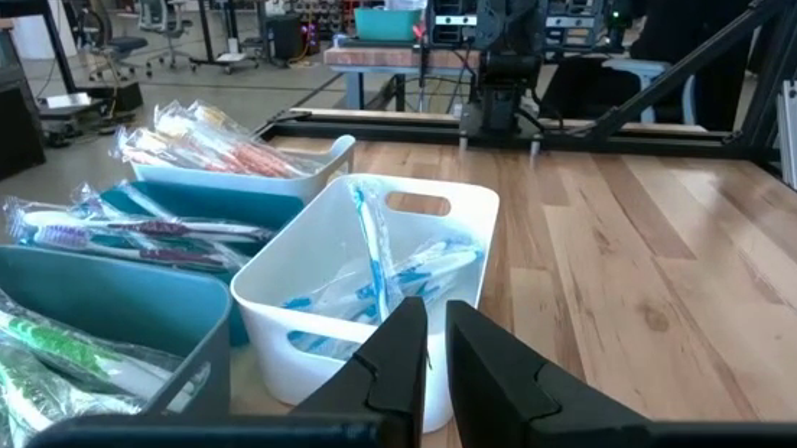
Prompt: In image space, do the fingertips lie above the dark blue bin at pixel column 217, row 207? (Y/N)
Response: N

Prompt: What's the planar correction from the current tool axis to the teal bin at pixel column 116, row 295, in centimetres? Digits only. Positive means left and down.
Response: 19, 8

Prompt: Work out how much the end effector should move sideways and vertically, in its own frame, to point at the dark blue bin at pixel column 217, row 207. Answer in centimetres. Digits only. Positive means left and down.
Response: 17, 6

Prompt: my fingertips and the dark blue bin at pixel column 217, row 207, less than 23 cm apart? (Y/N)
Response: N

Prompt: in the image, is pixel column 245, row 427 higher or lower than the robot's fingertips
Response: lower

